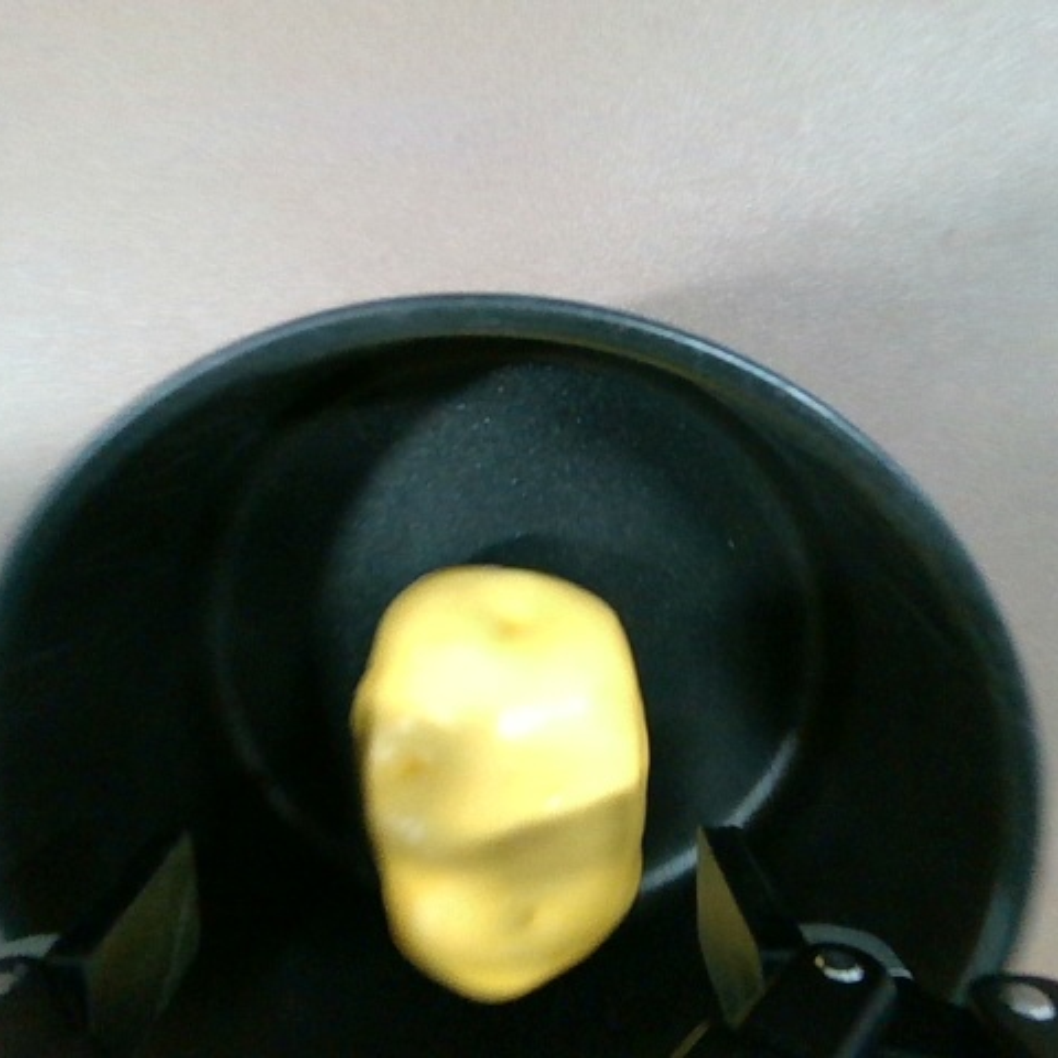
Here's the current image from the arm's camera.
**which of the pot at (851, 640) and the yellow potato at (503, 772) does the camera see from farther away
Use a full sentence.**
When the pot at (851, 640) and the yellow potato at (503, 772) are compared by camera distance, the farther is the pot.

